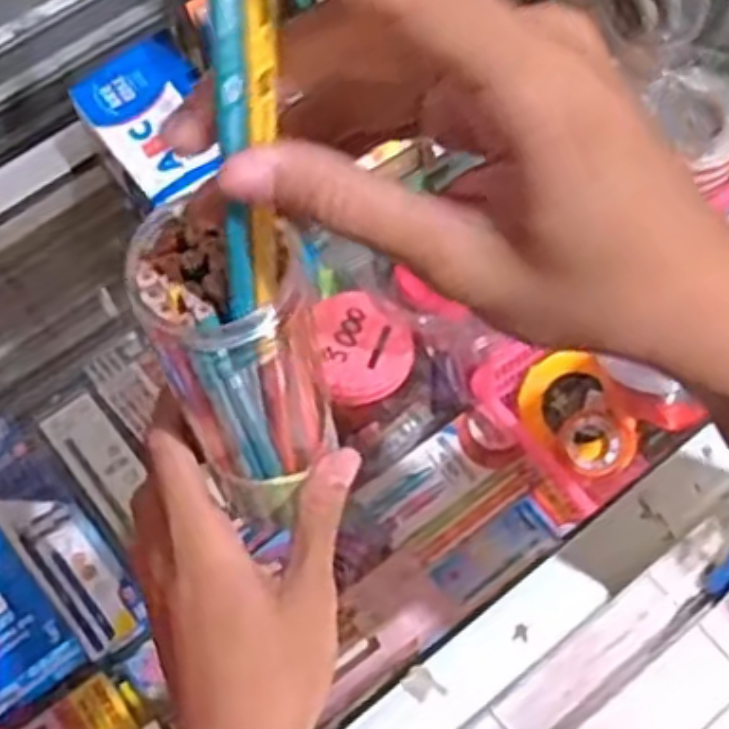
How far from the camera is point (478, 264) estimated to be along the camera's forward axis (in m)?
0.265

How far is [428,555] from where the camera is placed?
0.704 metres

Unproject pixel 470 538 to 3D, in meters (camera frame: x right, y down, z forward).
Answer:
(0.069, 0.114, 0.706)

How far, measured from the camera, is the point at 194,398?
1.247 ft

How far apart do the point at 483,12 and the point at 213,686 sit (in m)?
0.281

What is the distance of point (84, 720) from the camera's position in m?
0.657

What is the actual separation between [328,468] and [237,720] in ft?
0.341

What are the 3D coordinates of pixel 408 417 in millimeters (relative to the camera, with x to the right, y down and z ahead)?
(29, 35, 718)

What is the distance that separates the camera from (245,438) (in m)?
0.404

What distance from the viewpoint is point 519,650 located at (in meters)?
0.457

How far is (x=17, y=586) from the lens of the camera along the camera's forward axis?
668 mm

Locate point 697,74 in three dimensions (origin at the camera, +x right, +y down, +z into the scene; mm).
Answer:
(234, -204, 756)

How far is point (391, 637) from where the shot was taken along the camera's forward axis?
0.665 metres

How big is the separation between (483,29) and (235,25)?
0.173ft

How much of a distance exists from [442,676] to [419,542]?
256mm

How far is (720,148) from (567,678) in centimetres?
73.3

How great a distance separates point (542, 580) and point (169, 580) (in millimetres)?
162

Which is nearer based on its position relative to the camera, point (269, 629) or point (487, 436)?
point (269, 629)

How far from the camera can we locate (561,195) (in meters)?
0.244
